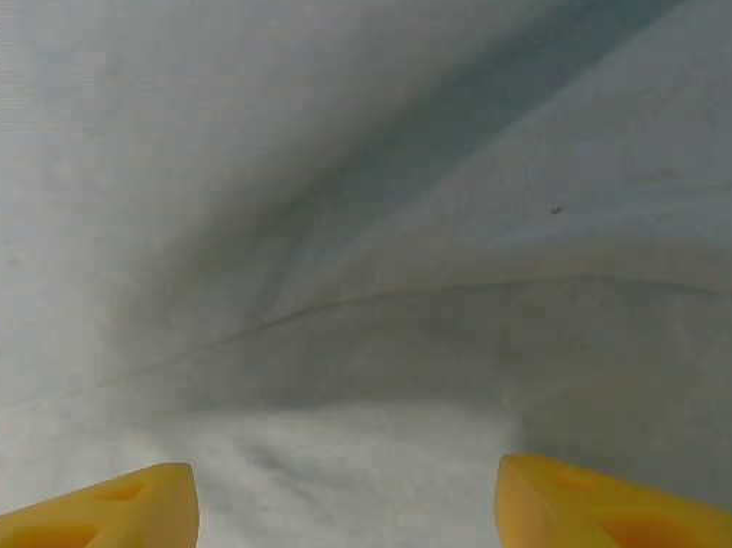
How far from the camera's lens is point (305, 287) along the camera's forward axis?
0.356 ft

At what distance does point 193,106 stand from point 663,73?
3.01 inches

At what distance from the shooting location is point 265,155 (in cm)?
10.2

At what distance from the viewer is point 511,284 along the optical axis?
103 millimetres

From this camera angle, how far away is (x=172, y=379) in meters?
0.118

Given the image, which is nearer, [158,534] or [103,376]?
[158,534]

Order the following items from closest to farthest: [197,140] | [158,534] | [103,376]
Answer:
[158,534]
[197,140]
[103,376]

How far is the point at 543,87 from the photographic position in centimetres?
9.3

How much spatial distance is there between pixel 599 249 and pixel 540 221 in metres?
0.011

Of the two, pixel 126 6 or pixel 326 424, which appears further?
pixel 326 424

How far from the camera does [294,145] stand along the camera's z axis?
0.332 feet

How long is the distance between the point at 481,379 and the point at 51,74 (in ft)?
0.304

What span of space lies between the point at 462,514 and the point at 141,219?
0.287 feet

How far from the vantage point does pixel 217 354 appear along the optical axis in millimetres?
115

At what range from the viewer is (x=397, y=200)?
0.102 m

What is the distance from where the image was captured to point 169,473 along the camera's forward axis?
0.084 meters

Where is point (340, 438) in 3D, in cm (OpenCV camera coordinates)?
(-0.5, 3.4, 11.6)

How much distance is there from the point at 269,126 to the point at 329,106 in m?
0.011

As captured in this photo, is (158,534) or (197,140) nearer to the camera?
(158,534)

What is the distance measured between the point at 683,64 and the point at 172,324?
102mm

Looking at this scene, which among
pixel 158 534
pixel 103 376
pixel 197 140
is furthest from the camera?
pixel 103 376

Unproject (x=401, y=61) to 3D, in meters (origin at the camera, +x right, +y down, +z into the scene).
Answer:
(0.006, -0.036, 0.095)

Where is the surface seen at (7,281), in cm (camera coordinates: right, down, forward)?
(-7.5, 0.2, 11.4)
